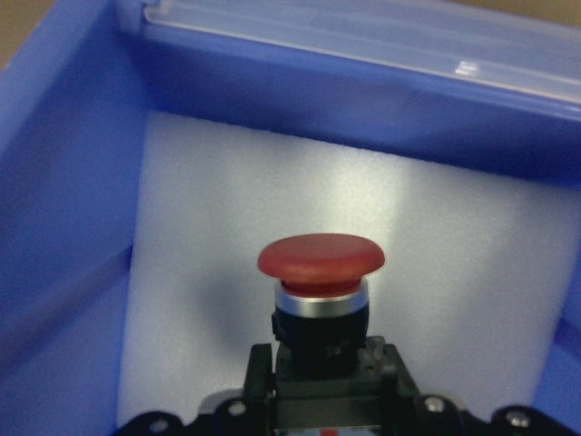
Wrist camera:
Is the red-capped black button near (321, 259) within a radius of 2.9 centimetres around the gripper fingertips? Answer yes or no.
No.

